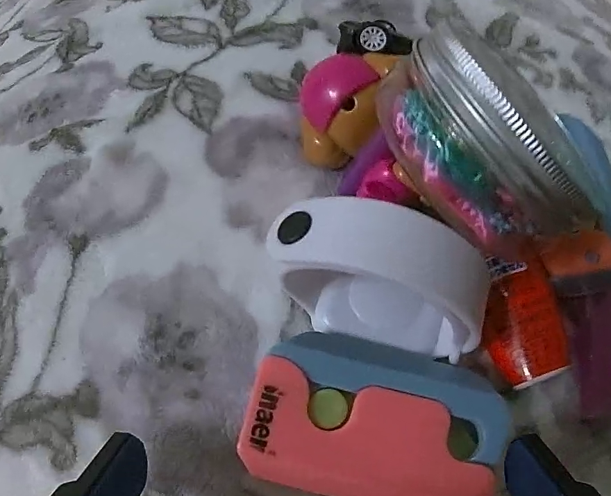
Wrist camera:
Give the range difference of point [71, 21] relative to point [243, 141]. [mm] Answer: It's 52 mm farther away.
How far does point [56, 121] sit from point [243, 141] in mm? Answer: Straight line: 97 mm.
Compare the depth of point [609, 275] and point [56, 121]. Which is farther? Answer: Point [56, 121] is further away.
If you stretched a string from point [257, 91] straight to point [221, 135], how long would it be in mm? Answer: Somewhere around 29 mm.
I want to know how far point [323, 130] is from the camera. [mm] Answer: 143 mm or so.
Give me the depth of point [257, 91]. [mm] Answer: It's roughly 177 mm from the lens.
